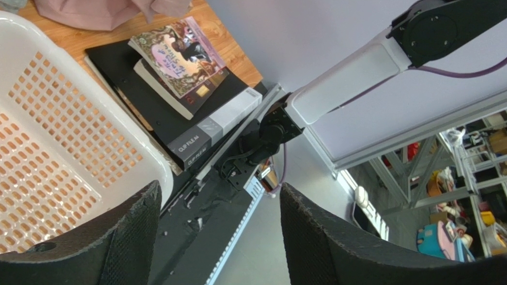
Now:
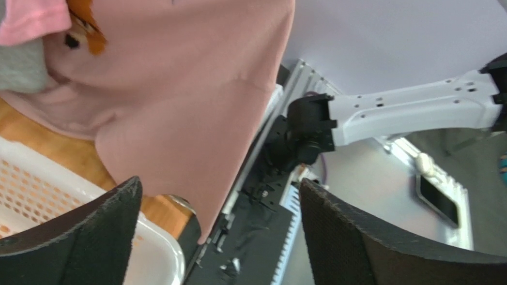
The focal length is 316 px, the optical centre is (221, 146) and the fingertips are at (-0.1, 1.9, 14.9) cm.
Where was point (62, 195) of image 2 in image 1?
[90, 110]
